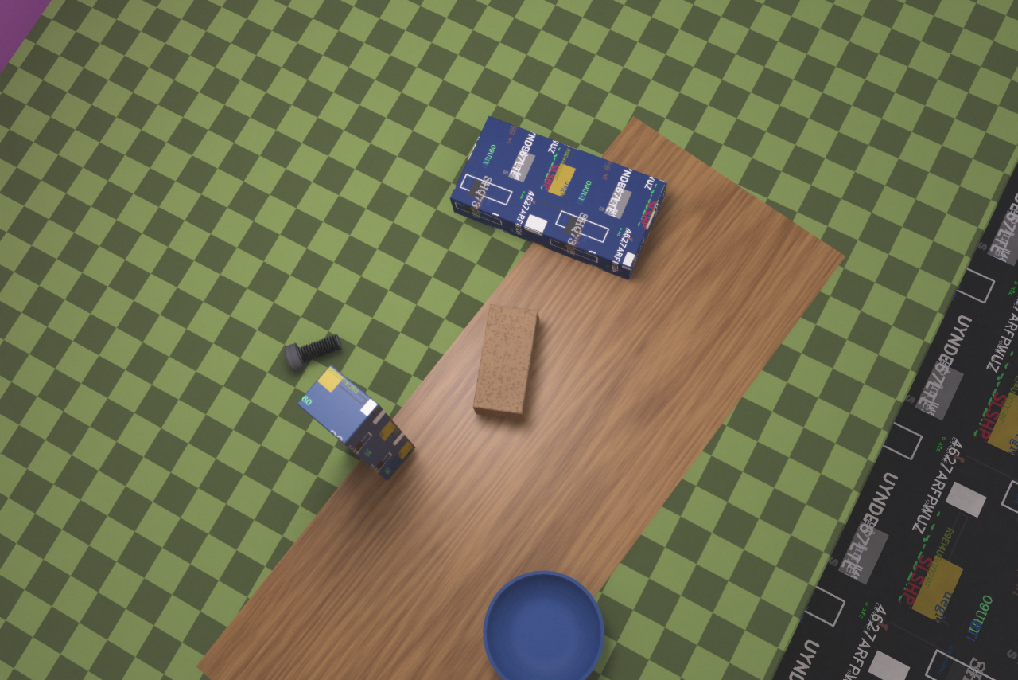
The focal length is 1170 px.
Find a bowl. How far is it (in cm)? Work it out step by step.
Pixel: (543, 629)
Edges: (483, 625), (603, 625)
Span in the image = 603 - 483 = 120 px
Real span: about 10.1 cm
Depth = focal length * real span / span in the image = 1170 * 10.1 / 120 = 98.5 cm
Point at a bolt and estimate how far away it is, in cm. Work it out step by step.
Pixel: (310, 351)
Edges: (286, 360), (340, 342)
Span in the image = sqrt((340 - 286)^2 + (360 - 342)^2) = 57 px
Real span: about 5.1 cm
Depth = focal length * real span / span in the image = 1170 * 5.1 / 57 = 104.7 cm
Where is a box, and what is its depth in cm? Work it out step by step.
Pixel: (357, 422)
Edges: (342, 441), (375, 402)
Span in the image = sqrt((375 - 342)^2 + (441 - 402)^2) = 51 px
Real span: about 3.8 cm
Depth = focal length * real span / span in the image = 1170 * 3.8 / 51 = 87.2 cm
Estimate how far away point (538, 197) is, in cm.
107.7
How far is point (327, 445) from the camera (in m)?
1.069
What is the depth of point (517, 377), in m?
1.039
